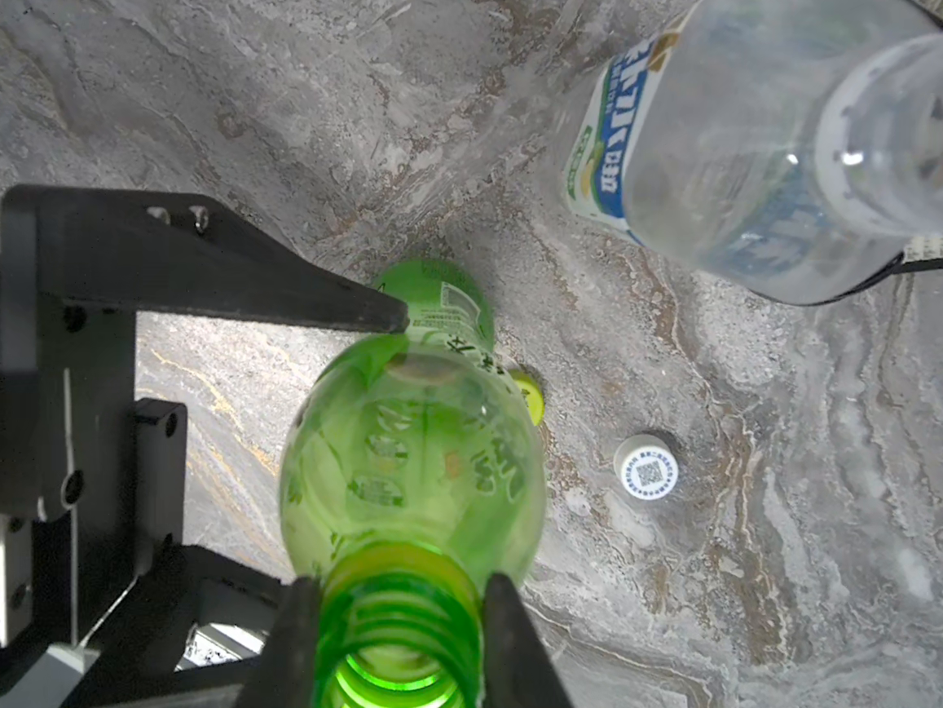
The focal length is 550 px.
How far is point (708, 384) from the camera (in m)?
0.290
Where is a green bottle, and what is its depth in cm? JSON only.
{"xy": [410, 575], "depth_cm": 8.9}
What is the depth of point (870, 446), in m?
0.290
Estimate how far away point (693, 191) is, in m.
0.128
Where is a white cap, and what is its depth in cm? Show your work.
Location: (644, 459)
Endpoints: (629, 437), (663, 496)
Size in pixels = √((663 − 629)² + (496 − 437)²) = 68 px
True size ≈ 3.4 cm
Distance = focal length × true size ÷ size in pixels = 550 × 3.4 ÷ 68 = 27.5 cm
